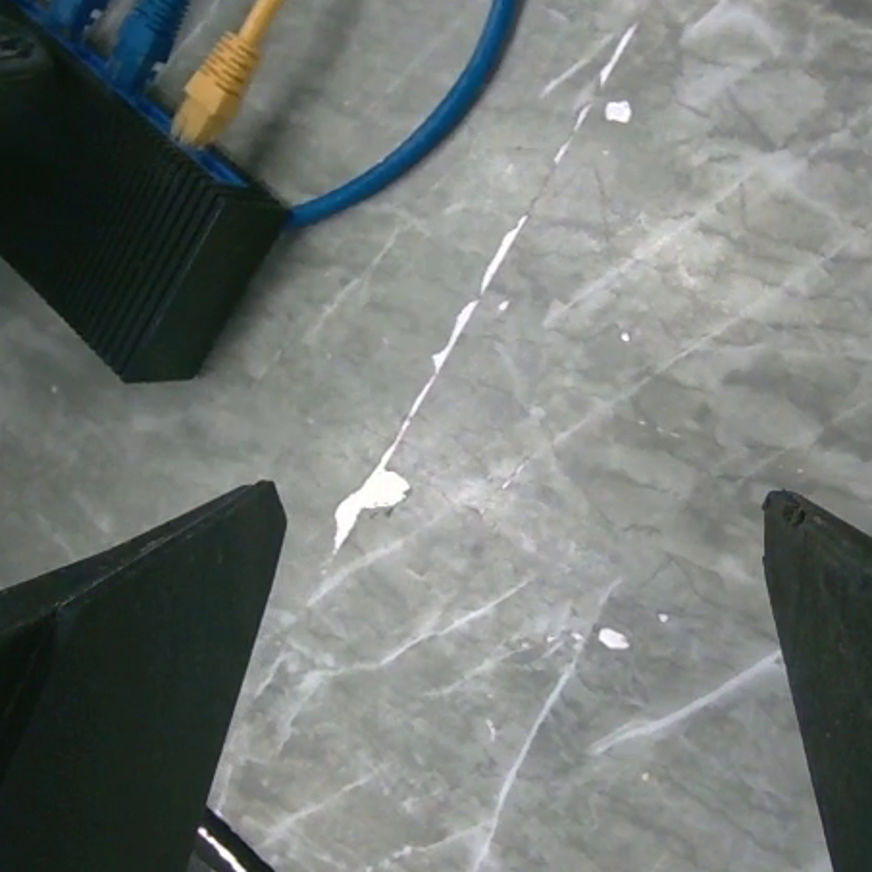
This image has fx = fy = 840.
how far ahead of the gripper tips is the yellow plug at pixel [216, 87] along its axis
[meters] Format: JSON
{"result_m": 0.136}

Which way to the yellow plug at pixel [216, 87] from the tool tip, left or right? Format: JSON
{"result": "left"}

